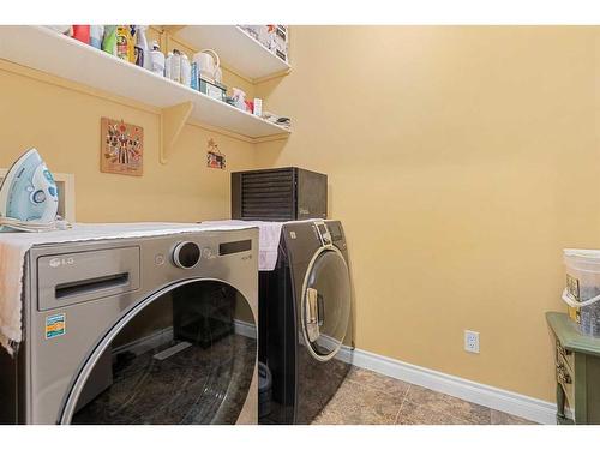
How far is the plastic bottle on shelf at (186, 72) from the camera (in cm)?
147.5
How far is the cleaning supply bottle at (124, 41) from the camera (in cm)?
121.8
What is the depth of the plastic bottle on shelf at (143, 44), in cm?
131.1
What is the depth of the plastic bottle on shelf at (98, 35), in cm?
113.8
